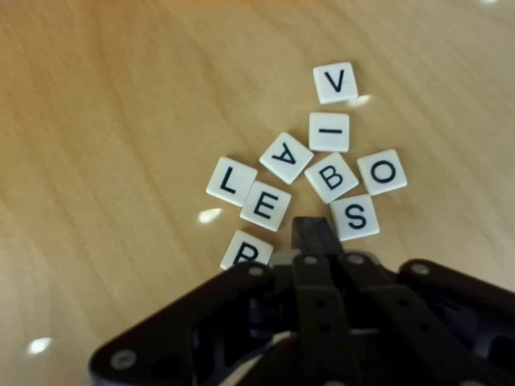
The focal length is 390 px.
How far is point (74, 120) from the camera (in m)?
0.189
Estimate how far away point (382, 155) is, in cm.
18.4
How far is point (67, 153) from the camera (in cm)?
18.6
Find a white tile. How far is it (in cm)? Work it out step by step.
Pixel: (331, 177)
Endpoints: (313, 189), (348, 166)
Apparent span = √((348 − 313)² + (189 − 166)²) = 42 px
Physical span ≈ 1.9 cm
Depth = focal length × physical span / apparent span = 390 × 1.9 / 42 = 17.6 cm
